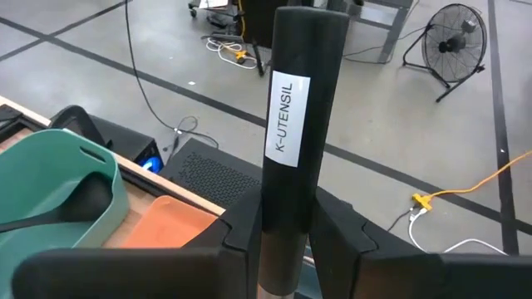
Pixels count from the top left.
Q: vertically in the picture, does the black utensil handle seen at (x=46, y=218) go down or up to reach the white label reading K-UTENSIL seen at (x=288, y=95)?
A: up
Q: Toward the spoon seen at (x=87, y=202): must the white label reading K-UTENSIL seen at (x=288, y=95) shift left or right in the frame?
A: left
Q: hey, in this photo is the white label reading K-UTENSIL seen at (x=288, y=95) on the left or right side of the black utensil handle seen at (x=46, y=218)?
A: right
